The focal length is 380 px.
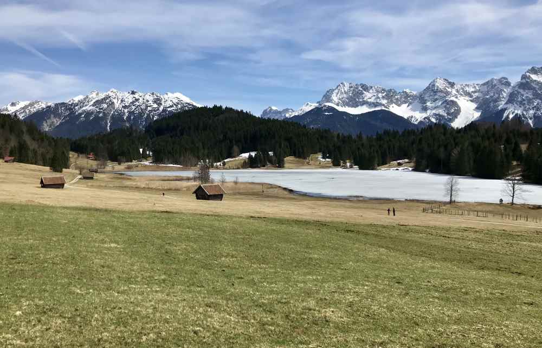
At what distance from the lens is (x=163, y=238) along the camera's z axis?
33625 mm

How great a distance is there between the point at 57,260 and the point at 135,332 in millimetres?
11996

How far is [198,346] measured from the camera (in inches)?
533

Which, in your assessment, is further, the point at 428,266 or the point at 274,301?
the point at 428,266

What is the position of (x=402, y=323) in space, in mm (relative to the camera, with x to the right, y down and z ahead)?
(5999, 6828, 17344)

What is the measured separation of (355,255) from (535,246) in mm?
25348

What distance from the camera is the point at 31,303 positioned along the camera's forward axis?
15945 mm

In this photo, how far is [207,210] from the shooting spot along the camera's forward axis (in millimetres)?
58906

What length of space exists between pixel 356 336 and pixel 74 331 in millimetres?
10782

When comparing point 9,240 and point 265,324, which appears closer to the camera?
point 265,324

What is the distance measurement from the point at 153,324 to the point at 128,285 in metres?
5.55

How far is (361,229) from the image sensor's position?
160 feet

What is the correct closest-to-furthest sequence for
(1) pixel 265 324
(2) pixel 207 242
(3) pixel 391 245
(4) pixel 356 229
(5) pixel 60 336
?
1. (5) pixel 60 336
2. (1) pixel 265 324
3. (2) pixel 207 242
4. (3) pixel 391 245
5. (4) pixel 356 229

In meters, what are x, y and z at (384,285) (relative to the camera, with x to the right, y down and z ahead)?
(7.21, 7.05, 24.12)

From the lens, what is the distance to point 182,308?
17016 millimetres

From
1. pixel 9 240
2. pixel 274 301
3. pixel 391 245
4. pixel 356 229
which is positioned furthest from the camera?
pixel 356 229

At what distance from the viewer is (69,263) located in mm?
23000

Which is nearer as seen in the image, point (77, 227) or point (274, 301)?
point (274, 301)

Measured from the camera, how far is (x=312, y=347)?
14.1m

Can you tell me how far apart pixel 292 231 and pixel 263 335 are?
2878cm

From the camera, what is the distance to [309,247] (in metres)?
35.0

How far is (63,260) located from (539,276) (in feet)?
114

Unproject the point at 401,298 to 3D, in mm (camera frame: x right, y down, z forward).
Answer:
(7379, 6997, 21422)
